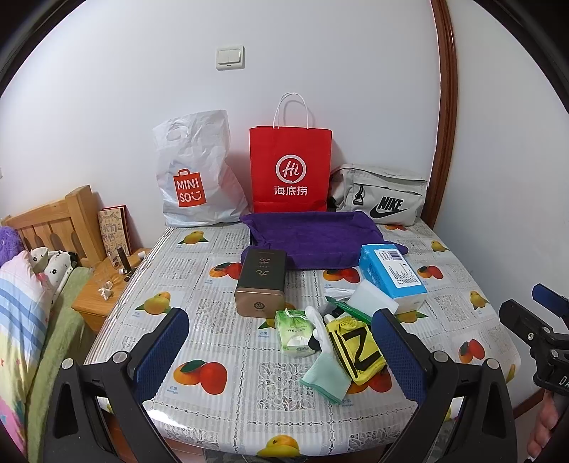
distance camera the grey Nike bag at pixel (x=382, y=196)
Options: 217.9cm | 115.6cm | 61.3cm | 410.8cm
61.3cm
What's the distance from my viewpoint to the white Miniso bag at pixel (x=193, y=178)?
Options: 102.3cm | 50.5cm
50.5cm
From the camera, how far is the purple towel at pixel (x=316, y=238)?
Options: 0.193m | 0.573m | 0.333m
0.573m
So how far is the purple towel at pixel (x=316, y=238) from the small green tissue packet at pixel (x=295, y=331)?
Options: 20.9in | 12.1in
12.1in
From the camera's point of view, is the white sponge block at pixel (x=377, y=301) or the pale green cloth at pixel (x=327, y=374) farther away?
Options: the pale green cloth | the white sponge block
the white sponge block
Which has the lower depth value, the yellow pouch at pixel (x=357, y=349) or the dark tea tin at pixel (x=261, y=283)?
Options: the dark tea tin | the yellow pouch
the yellow pouch
